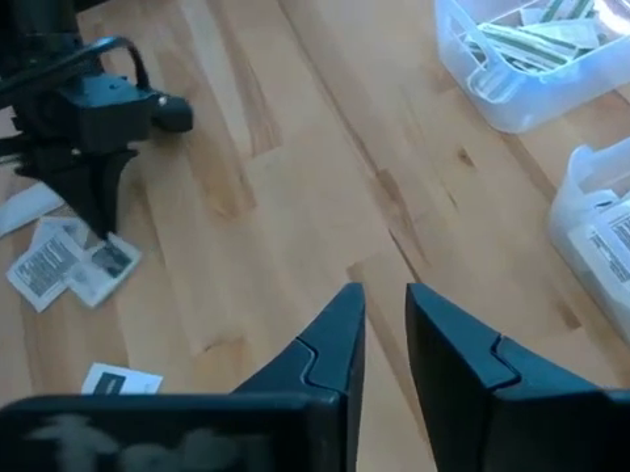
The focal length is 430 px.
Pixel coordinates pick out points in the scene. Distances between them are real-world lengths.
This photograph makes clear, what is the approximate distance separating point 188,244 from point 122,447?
0.338m

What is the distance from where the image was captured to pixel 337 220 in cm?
34.4

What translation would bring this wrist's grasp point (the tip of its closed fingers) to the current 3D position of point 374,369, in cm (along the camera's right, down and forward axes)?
(2.2, 7.5, 18.8)

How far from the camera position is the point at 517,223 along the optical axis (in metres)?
0.314

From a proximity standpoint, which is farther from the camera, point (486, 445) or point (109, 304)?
point (109, 304)

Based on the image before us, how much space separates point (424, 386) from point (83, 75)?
0.311 metres

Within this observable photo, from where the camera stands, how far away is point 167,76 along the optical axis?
0.439 metres

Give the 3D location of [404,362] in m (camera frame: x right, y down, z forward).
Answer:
(0.063, 0.088, 0.294)

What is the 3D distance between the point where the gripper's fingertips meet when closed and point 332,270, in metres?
0.221

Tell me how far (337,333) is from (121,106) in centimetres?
26.6

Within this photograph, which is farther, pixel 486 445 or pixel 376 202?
pixel 376 202

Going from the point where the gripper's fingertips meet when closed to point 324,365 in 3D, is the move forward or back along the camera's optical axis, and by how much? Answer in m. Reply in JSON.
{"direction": "back", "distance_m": 0.042}

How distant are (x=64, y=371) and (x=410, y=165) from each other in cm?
31.3

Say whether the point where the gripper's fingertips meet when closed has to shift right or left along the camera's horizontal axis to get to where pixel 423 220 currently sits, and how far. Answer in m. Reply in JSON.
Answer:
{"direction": "right", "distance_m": 0.065}

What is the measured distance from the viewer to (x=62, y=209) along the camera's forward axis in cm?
39.8

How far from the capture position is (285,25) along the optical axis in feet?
1.431

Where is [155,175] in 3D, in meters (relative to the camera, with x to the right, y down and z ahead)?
(-0.141, -0.055, 0.395)

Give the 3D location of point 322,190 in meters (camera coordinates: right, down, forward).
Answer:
(0.007, -0.038, 0.357)

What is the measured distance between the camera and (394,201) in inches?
13.41

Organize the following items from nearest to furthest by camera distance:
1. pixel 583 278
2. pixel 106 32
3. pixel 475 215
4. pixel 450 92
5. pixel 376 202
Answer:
pixel 583 278
pixel 475 215
pixel 376 202
pixel 450 92
pixel 106 32

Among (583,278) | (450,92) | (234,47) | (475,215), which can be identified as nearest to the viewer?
(583,278)

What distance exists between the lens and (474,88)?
1.157 ft

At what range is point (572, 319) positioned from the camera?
0.923 ft

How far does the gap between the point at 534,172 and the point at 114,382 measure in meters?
0.359

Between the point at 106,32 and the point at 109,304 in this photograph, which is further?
the point at 106,32

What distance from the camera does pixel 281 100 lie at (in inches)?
15.76

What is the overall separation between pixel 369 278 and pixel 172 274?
0.518ft
